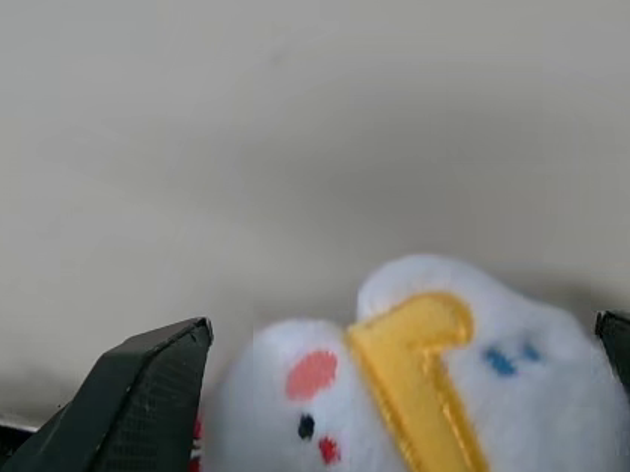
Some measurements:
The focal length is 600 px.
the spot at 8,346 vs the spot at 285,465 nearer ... spot at 285,465
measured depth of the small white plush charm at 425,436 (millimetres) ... 78
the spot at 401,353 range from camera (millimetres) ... 87
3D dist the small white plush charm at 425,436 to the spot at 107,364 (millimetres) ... 43
